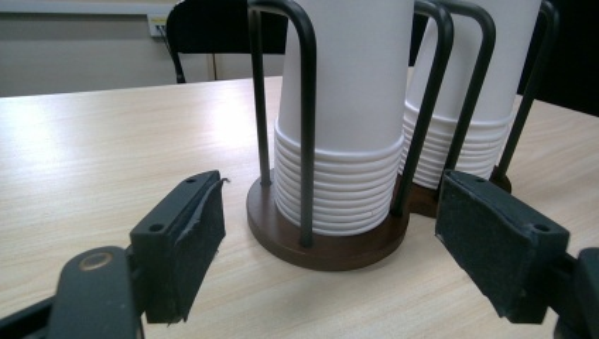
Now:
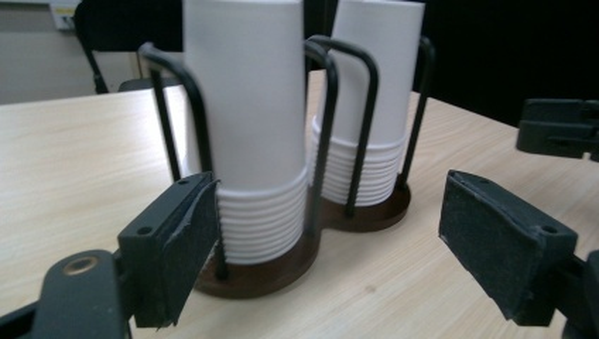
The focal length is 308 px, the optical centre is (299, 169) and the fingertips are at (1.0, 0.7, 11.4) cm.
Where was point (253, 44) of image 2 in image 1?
out of view
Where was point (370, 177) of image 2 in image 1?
[468, 159]
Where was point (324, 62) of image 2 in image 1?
[438, 14]
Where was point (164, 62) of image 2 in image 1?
[277, 3]
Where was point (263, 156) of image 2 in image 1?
[364, 112]
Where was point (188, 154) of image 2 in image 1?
[281, 114]
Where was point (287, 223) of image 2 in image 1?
[377, 195]
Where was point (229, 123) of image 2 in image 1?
[334, 72]
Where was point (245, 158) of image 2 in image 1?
[345, 113]
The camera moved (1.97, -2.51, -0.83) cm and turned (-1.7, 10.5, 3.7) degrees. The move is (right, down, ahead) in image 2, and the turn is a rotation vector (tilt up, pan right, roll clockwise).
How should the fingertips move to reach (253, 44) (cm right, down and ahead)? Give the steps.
Same point in image 1: out of view, so can't triangulate
Depth ≈ 12.8 cm
Right of the camera = (x − centre x) × depth ÷ focal length = (253 − 299) × 12.8 ÷ 308 = -1.9 cm
Down from the camera = (y − centre y) × depth ÷ focal length = (44 − 169) × 12.8 ÷ 308 = -5.2 cm
Offset = (right, down, depth) − fingertips = (-1.9, -5.2, 12.8) − (1.0, 0.7, 11.4) = (-2.9, -5.9, 1.4) cm
Between the fingers? no
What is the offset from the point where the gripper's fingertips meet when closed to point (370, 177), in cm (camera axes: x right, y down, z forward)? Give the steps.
Same point in image 1: (468, 159)
Lens distortion: small
Without the rotation = (468, 159) rotated by (1.7, -10.5, -3.7) degrees = (400, 143)
Shift in y = 143 − 177 = -34 px
Pixels from centre = 143 − 169 = -26 px
Depth = (focal length × move down − pixels from centre × move ahead) ÷ shift = (308 × (-2.51) − (-26) × (-0.83)) ÷ (-34) = (-773.08 − 21.58) ÷ (-34) = -794.66 ÷ (-34) = 23.4 cm
Right of the camera = (x − centre x) × depth ÷ focal length = (370 − 299) × 23.4 ÷ 308 = 5.4 cm
Down from the camera = (y − centre y) × depth ÷ focal length = (177 − 169) × 23.4 ÷ 308 = 0.6 cm
Offset = (right, down, depth) − fingertips = (5.4, 0.6, 23.4) − (1.0, 0.7, 11.4) = (4.4, -0.1, 12.0) cm
Between the fingers? no
